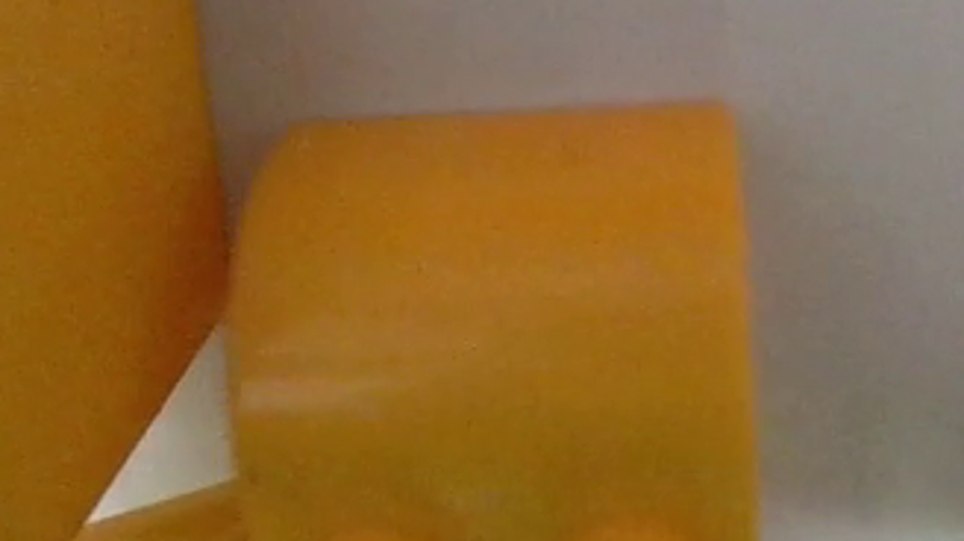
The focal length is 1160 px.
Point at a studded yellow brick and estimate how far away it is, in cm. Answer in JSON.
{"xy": [495, 410], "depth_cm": 6.5}
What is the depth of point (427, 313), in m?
0.065
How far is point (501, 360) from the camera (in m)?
0.065
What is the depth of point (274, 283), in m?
0.067
